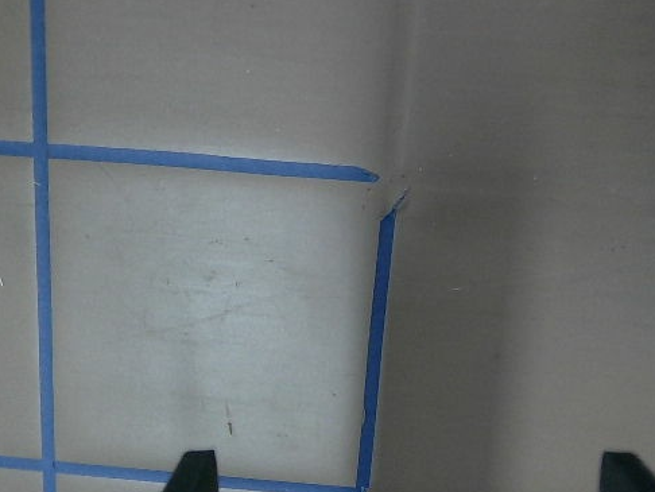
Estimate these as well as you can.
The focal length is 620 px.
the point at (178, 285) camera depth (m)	0.441
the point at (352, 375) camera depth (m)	0.446
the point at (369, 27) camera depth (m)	0.405
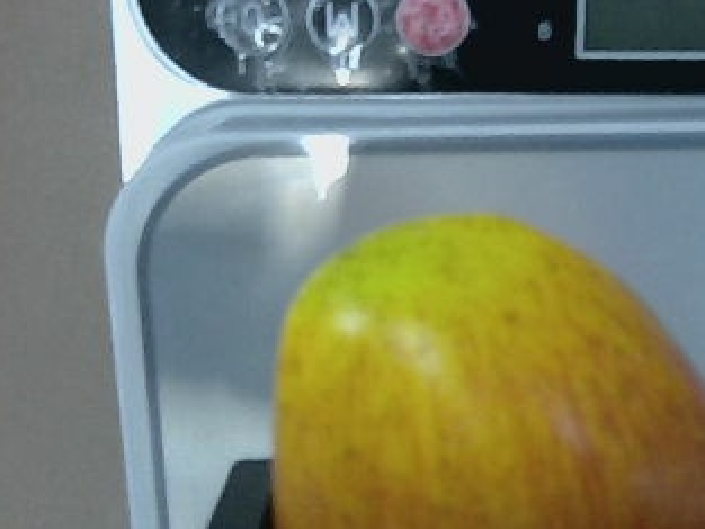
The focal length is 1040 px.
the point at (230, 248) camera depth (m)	0.162
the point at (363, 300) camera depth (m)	0.123
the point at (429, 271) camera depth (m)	0.122
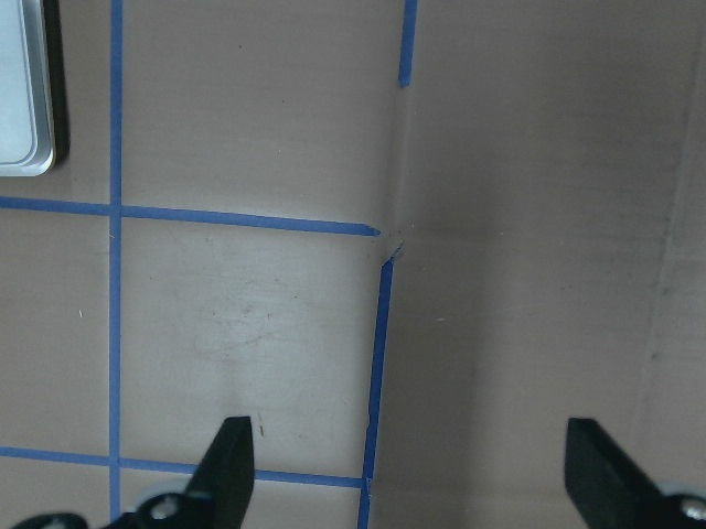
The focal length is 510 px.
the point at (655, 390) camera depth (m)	0.459
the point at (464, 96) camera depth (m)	0.423
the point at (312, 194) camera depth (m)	0.437
